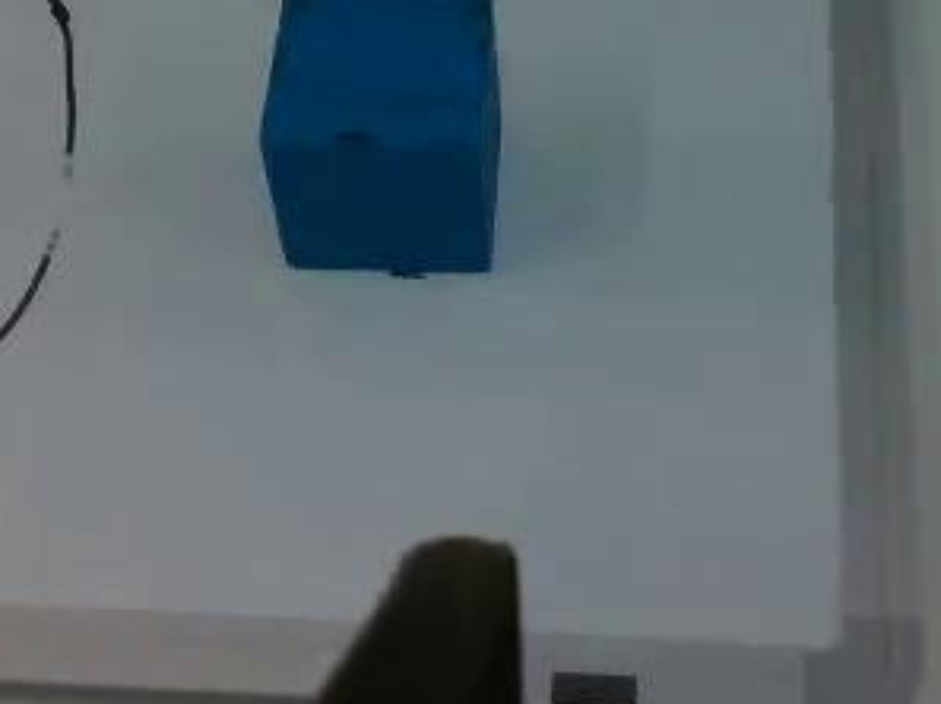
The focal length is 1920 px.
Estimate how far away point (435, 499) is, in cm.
42.5
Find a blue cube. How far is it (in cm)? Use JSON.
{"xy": [388, 131], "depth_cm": 42.5}
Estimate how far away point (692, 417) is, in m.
0.438
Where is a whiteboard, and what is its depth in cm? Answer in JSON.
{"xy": [857, 137], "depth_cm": 49.3}
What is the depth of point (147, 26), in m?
0.520
